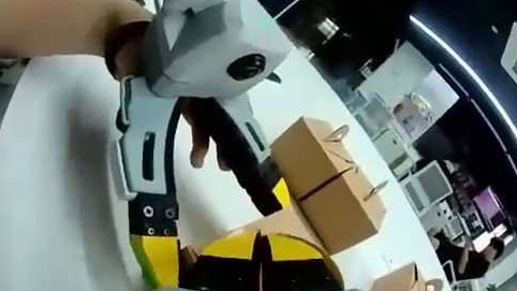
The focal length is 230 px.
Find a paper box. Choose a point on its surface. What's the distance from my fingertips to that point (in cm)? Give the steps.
Where the fingertips would meet: pixel (280, 219), depth ≈ 12.8 cm
Paper box: pixel (310, 155), depth ≈ 31.2 cm
Ahead = object depth - fingertip depth = 31.2 - 12.8 = 18.4 cm
Right of the fingertips ≈ 5.8 cm
Down from the fingertips ≈ -1.6 cm
Total distance = √(ahead² + right² + down²) = √(18.4² + 5.8² + (-1.6)²) = 19.4 cm
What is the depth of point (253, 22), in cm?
10.6
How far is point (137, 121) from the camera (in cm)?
10.7
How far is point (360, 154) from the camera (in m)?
0.724
